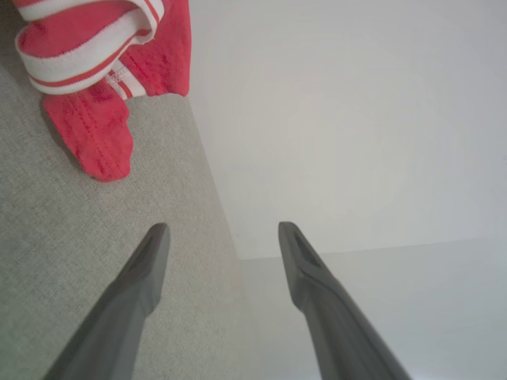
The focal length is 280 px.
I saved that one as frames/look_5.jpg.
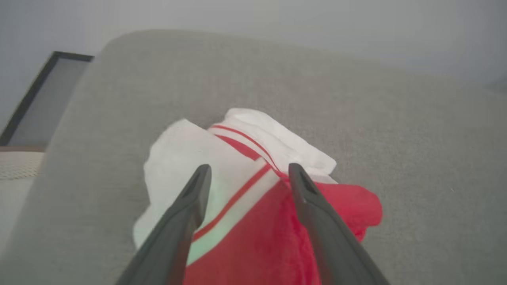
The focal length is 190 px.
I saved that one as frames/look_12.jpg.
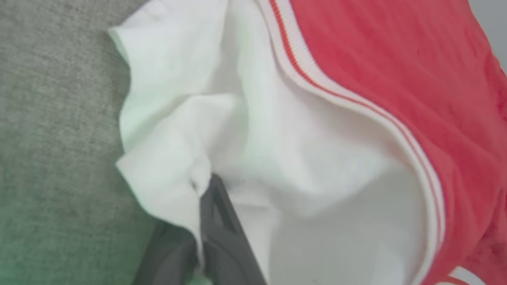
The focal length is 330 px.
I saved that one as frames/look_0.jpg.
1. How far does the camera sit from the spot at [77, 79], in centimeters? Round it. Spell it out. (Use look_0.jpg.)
seven centimetres
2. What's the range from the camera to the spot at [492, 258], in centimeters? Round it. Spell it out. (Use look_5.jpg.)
seventy-three centimetres
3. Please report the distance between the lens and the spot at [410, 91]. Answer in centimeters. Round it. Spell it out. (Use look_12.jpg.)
twenty-eight centimetres
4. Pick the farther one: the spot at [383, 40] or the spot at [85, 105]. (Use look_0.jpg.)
the spot at [383, 40]
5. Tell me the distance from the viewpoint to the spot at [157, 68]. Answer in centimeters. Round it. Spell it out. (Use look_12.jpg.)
twenty-seven centimetres
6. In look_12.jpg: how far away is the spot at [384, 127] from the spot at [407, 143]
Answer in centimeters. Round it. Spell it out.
three centimetres
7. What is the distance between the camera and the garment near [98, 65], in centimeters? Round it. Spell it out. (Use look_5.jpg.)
twelve centimetres
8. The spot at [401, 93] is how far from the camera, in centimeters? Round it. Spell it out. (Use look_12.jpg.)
twenty-eight centimetres
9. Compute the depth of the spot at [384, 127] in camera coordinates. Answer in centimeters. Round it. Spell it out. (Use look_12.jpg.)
twenty-four centimetres
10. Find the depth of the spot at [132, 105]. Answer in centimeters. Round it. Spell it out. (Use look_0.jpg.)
eight centimetres
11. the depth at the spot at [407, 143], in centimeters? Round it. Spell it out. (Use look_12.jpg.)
twenty-four centimetres
